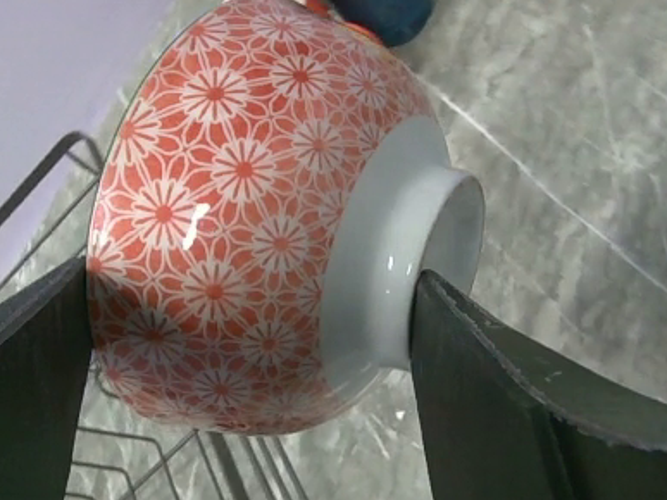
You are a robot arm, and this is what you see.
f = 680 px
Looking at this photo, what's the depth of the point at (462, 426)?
0.10 meters
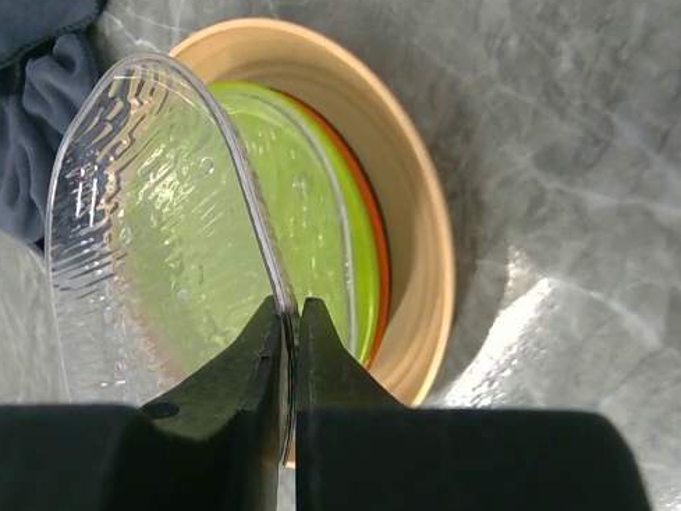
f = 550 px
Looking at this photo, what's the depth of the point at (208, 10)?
0.27 meters
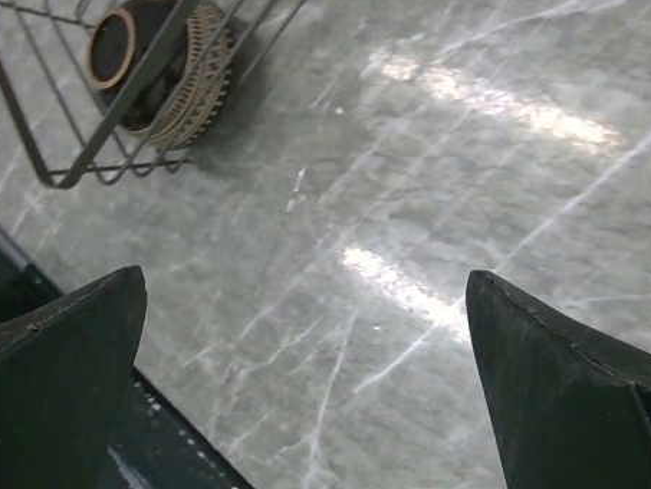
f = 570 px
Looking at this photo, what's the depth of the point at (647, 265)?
0.26 meters
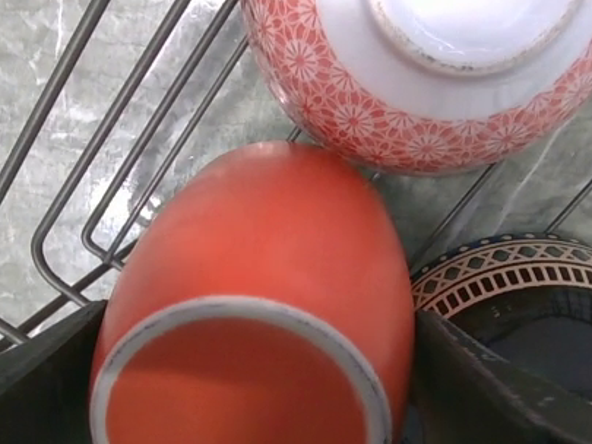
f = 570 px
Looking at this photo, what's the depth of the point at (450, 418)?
0.11 meters
